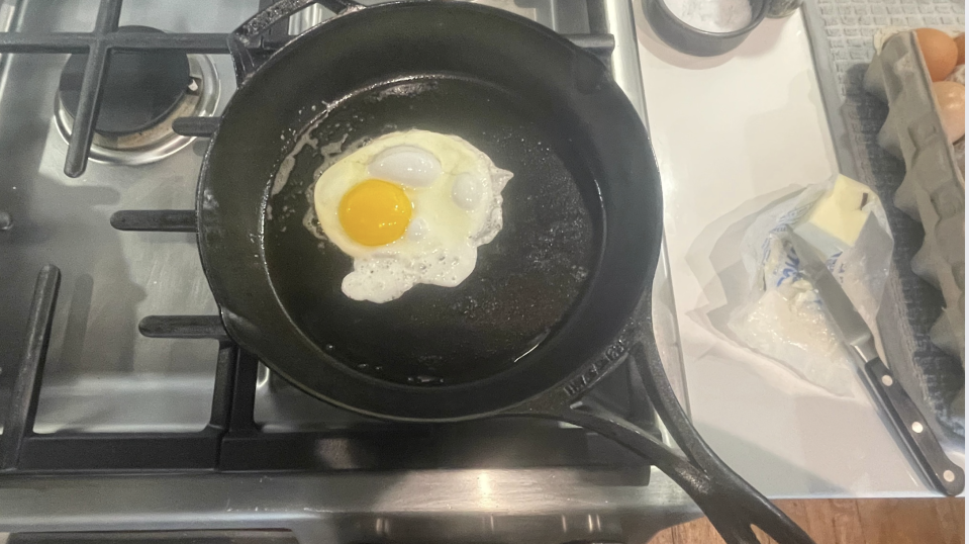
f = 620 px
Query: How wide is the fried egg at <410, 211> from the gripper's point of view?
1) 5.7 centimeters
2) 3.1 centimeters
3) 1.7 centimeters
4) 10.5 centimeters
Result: 4)
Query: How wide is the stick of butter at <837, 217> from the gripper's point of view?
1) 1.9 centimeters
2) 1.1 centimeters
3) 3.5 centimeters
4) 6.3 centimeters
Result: 3)
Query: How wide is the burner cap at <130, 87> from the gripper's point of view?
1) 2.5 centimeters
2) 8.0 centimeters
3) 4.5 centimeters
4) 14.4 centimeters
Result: 2)
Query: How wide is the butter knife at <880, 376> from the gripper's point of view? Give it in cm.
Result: 1.7 centimeters
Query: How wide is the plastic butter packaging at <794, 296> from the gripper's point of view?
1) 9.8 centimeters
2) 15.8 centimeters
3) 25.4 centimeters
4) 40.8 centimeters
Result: 1)
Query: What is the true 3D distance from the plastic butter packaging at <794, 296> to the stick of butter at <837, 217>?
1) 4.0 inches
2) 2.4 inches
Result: 2)
